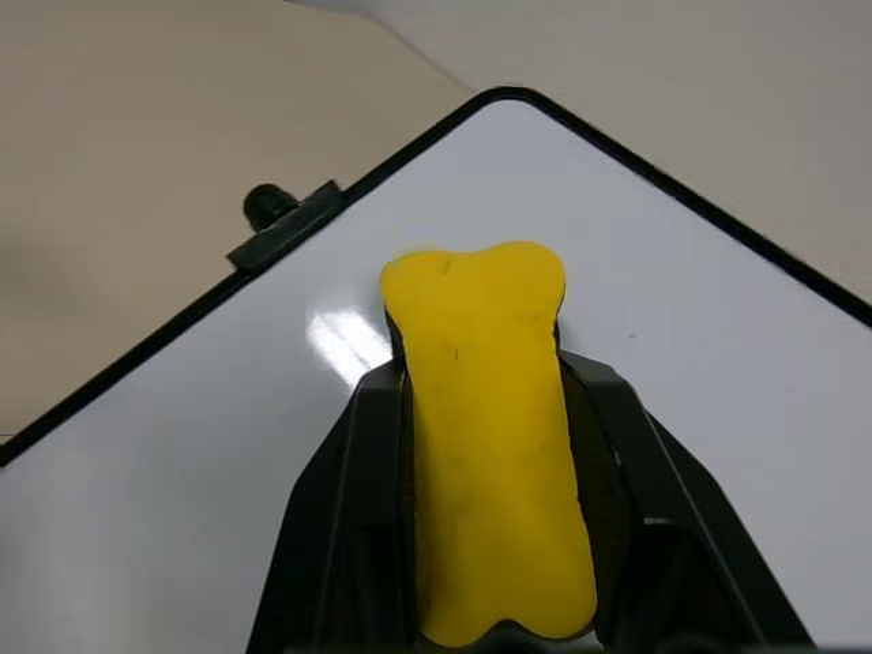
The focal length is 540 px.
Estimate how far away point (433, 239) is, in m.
0.13
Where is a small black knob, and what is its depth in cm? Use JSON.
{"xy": [267, 203], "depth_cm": 13.5}
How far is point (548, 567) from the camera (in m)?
0.08
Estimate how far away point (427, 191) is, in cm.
13.2
